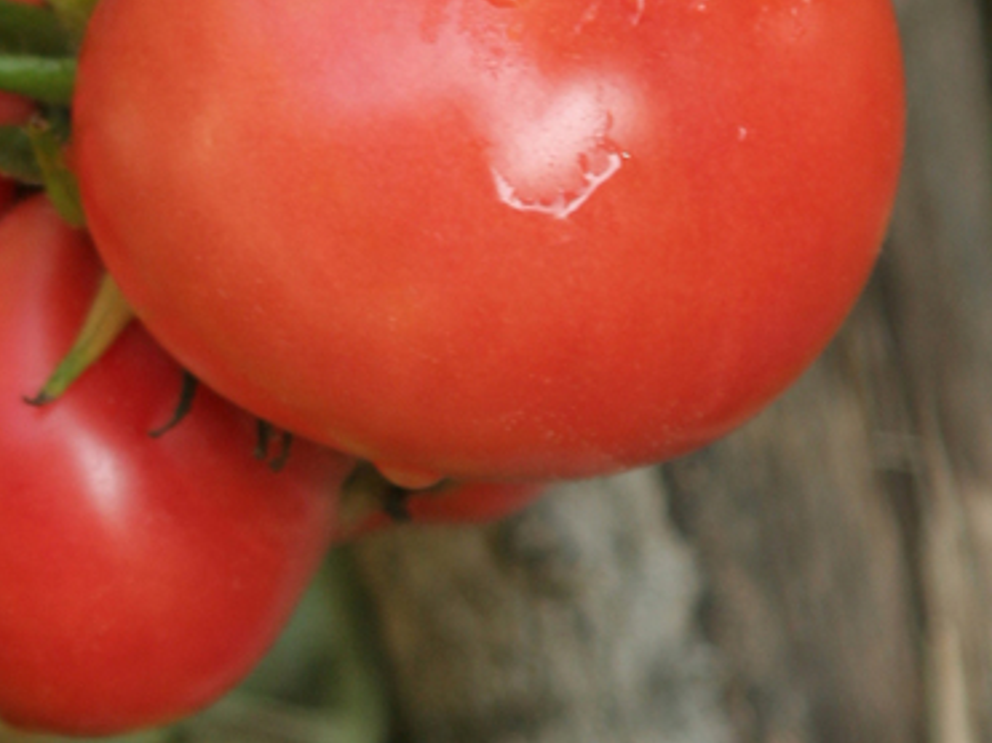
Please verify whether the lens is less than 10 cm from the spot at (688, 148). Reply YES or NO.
NO
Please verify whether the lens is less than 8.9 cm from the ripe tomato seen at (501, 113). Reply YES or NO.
NO
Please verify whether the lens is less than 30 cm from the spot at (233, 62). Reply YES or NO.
YES
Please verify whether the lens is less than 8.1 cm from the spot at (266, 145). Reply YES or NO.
NO
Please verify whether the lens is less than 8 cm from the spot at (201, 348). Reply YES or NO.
NO
